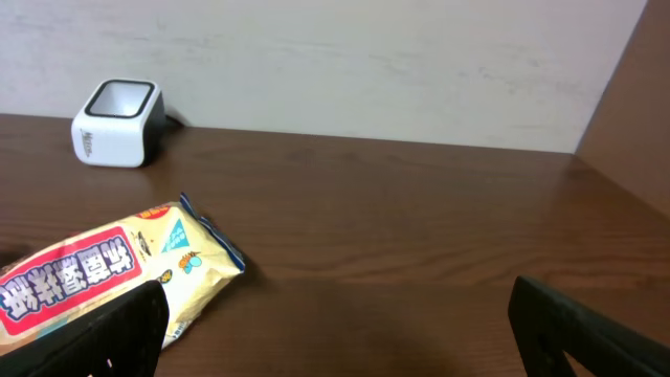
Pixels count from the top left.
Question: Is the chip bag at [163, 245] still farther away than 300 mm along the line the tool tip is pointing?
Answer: No.

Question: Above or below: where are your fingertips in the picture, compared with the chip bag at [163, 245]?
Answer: Below.

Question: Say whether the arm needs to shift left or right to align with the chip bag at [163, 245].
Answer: Left.

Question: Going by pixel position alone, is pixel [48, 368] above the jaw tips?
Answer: No.

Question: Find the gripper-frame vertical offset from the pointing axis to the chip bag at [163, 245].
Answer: 82 mm down.

